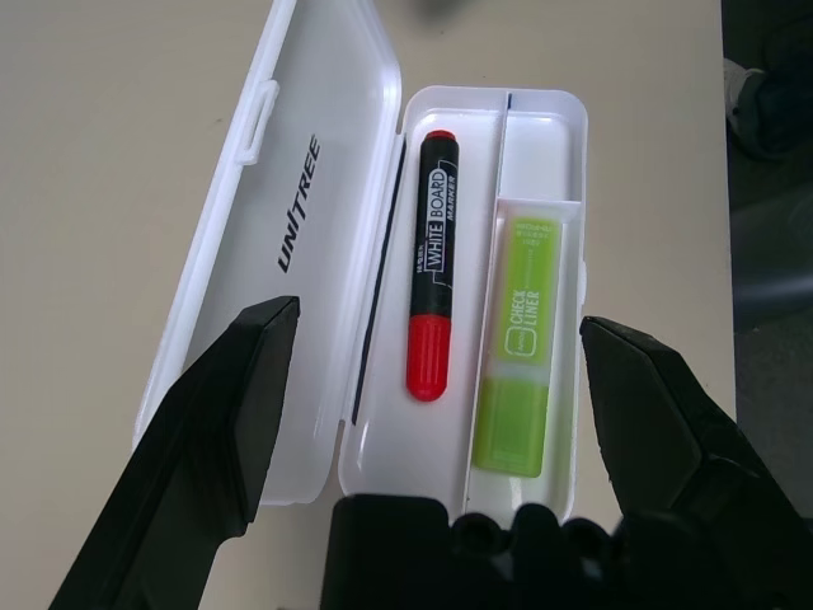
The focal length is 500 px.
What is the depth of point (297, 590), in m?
0.187
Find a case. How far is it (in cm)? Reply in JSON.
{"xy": [309, 215], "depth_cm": 18.6}
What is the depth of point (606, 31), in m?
0.268
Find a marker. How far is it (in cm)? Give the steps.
Pixel: (430, 305)
Edge pixels: (414, 264), (452, 266)
Size in pixels = sqrt((452 - 414)**2 + (266 - 264)**2) = 38 px
Physical size ~ 1.6 cm
Distance from the camera = focal length * physical size / size in pixels = 500 * 1.6 / 38 = 21.1 cm
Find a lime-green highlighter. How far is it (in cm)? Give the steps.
Pixel: (512, 403)
Edge pixels: (505, 473), (531, 216)
Size in pixels = sqrt((531 - 505)**2 + (473 - 216)**2) = 258 px
Physical size ~ 10.7 cm
Distance from the camera = focal length * physical size / size in pixels = 500 * 10.7 / 258 = 20.7 cm
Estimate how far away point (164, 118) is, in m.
0.285
